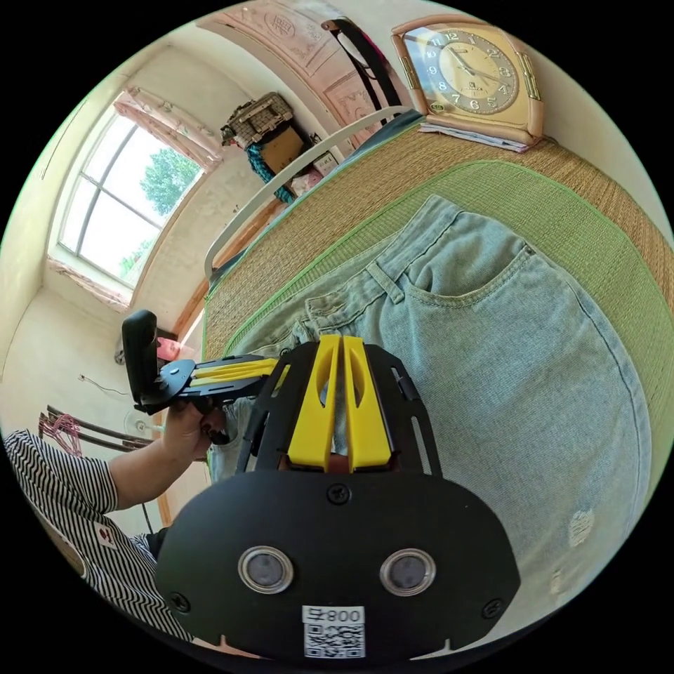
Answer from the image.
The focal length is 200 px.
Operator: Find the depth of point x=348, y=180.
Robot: Close to 360mm.
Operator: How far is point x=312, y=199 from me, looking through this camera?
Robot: 409mm from the camera.
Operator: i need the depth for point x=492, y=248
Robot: Roughly 131mm.
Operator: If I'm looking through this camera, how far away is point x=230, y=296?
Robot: Around 441mm.
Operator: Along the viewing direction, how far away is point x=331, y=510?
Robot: Point x=331, y=510 sits about 41mm away.
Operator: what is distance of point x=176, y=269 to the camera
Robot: Somewhere near 1941mm.
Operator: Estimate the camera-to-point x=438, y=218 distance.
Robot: I'd say 178mm.
